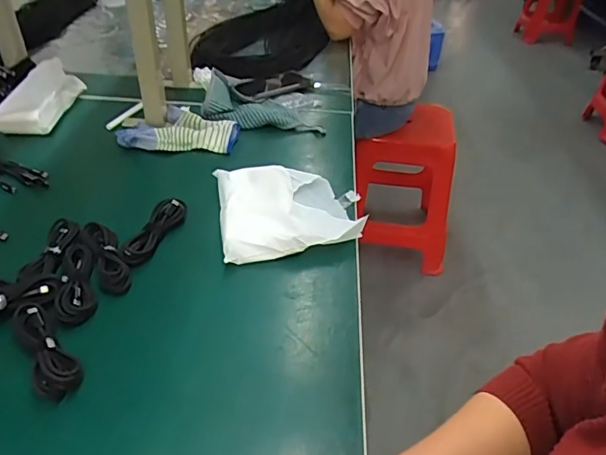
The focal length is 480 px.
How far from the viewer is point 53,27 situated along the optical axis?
3.954 feet

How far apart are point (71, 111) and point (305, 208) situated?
1.608ft

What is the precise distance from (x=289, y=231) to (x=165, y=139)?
309mm

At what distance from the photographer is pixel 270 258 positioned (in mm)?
560

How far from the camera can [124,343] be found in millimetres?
454

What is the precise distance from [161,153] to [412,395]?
94.8 centimetres

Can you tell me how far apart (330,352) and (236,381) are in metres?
0.09

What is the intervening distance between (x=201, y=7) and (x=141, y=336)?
3.549 feet

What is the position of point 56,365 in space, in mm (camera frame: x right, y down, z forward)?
(-218, 122, 423)

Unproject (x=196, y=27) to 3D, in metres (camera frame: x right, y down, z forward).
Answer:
(-0.268, -0.506, 1.213)

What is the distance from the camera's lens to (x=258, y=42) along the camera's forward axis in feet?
3.59

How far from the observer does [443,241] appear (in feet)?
5.63

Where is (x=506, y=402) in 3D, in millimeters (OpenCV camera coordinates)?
(154, 133, 363)

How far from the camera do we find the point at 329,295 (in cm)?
51.7

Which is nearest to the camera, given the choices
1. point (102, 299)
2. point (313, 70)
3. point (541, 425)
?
point (541, 425)

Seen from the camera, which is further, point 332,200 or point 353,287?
point 332,200

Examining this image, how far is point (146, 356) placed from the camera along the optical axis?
1.460 ft

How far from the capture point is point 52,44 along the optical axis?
1.16 metres

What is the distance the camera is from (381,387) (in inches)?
51.00

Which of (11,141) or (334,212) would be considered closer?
(334,212)

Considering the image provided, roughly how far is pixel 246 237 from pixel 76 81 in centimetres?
52.2

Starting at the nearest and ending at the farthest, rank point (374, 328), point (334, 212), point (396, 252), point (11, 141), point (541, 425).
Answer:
point (541, 425)
point (334, 212)
point (11, 141)
point (374, 328)
point (396, 252)
